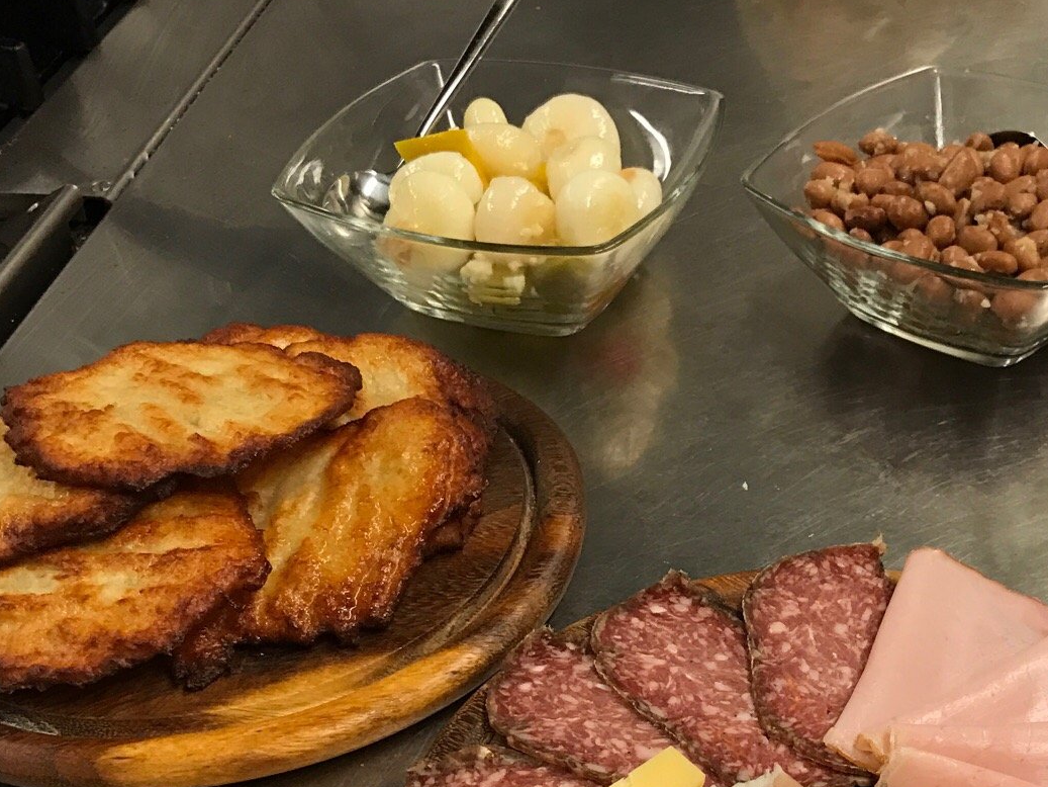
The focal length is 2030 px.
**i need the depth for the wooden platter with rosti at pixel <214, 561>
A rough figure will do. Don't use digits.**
Seven hundred twenty-six millimetres.

